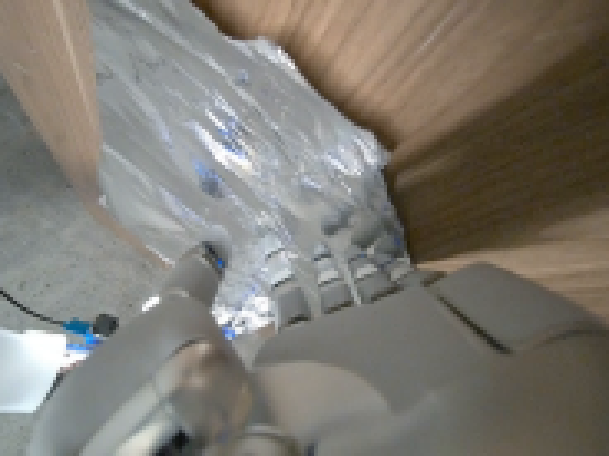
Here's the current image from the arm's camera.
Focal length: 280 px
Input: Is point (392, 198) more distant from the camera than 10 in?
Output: no
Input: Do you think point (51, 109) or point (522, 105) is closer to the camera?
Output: point (522, 105)
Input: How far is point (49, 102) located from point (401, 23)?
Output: 13.0 in
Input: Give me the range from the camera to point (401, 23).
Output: 3.4 in
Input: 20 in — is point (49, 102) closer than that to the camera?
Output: yes
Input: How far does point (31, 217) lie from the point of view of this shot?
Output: 26.4 in
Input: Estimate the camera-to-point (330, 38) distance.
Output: 3.9 in
